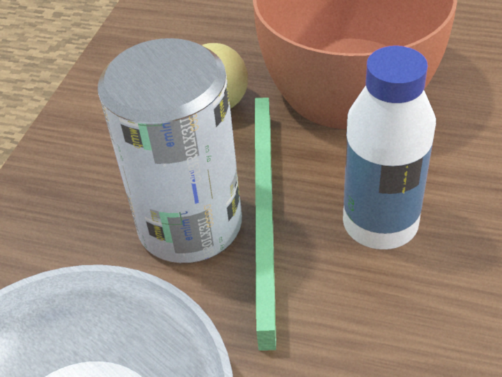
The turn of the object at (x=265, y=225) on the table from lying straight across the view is 90°.
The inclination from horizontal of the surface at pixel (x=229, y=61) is 38°.
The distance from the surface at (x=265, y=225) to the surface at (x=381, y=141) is 9.2 cm.
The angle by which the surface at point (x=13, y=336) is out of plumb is 50°.
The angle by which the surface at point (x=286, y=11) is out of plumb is 12°.
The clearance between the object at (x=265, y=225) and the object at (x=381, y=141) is 4.4 cm.
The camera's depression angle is 47°.
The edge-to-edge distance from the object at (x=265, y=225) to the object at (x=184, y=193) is 1.0 cm.
